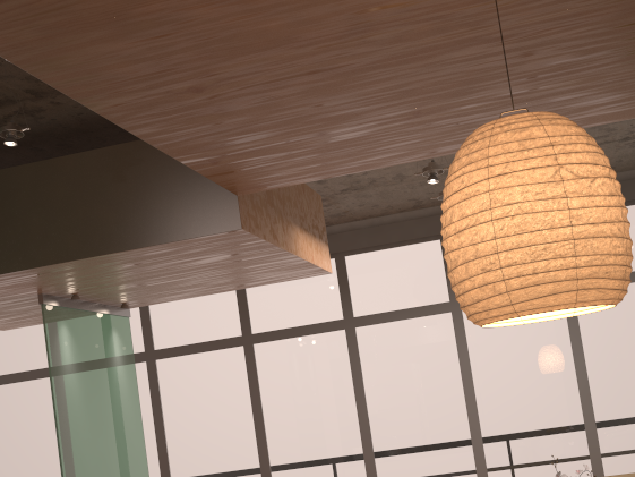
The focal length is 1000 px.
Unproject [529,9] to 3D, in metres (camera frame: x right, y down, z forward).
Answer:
(0.67, -0.72, 3.24)

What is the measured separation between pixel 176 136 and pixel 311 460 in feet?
19.4

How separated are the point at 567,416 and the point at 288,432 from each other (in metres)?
2.61

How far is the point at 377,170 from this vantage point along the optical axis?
25.2 ft

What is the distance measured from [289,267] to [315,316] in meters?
2.91

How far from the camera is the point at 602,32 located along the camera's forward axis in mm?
3548

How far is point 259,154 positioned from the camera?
4.47m

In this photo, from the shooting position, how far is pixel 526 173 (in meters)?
2.08

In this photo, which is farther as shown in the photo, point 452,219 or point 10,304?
point 10,304

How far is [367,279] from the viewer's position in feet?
31.1

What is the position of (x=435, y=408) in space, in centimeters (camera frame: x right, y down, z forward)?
(109, 157, 916)

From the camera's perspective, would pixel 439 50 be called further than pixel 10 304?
No

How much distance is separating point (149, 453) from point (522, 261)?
27.0 ft

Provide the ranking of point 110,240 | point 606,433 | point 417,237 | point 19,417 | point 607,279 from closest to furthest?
point 607,279 < point 110,240 < point 606,433 < point 417,237 < point 19,417

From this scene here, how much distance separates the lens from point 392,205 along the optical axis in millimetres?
9095

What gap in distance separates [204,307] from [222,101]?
6.28 m

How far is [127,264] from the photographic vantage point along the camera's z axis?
18.7 ft

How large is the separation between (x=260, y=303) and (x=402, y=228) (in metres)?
1.55

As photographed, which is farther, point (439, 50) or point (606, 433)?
point (606, 433)

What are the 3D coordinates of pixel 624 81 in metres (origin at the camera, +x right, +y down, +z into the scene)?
(1.26, -0.64, 4.16)

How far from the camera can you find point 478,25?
10.9 feet

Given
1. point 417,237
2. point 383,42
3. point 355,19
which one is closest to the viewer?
point 355,19

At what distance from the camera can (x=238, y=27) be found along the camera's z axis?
3.05m
